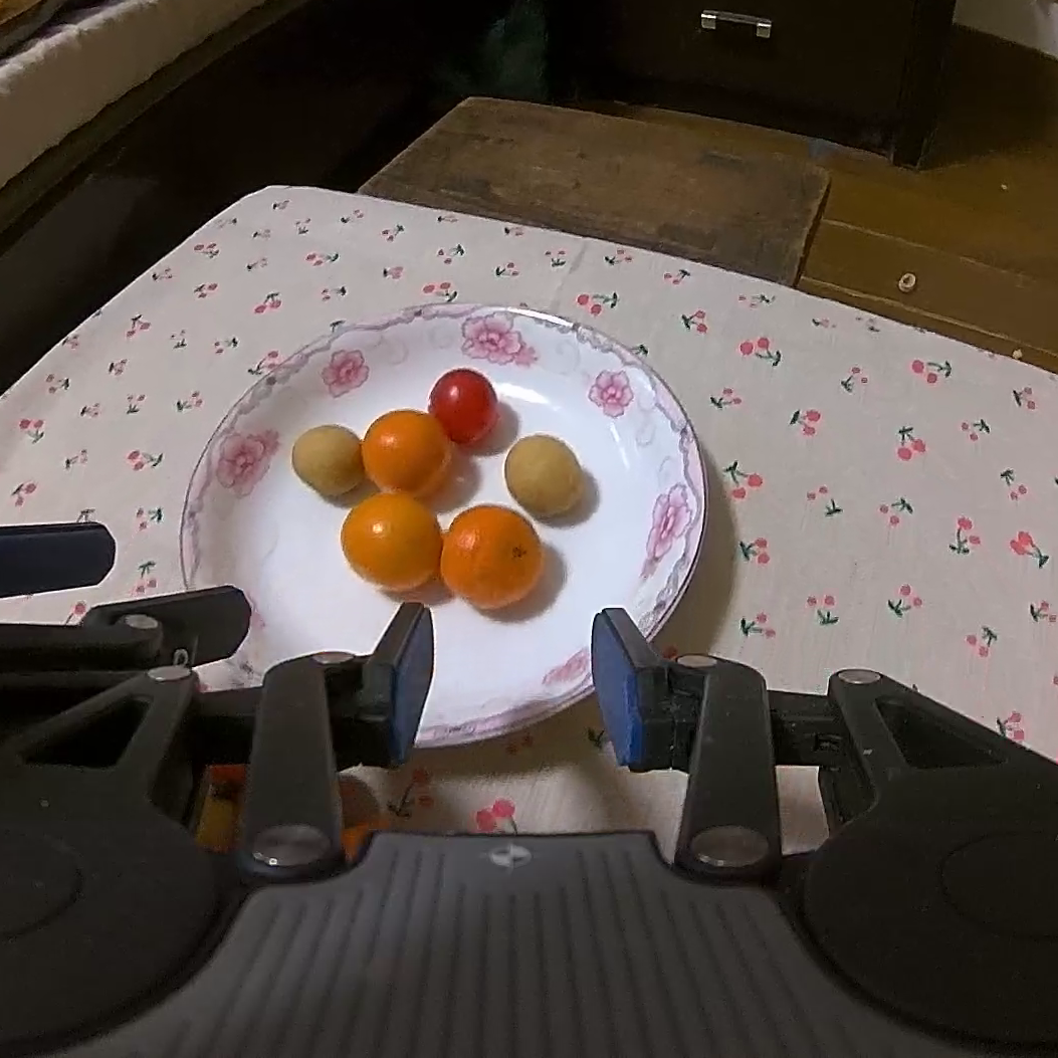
which way does the yellowish fruit near x=543, y=470 need to move to get to the cherry-print cloth near x=984, y=530? left or right?
=> Right
Would the gripper, opening to 10 millimeters, be too small for the orange near x=492, y=557?
=> Yes
Along the horizontal axis of the image, is the orange near x=492, y=557 left or right of the cherry-print cloth near x=984, y=530?
=> Left
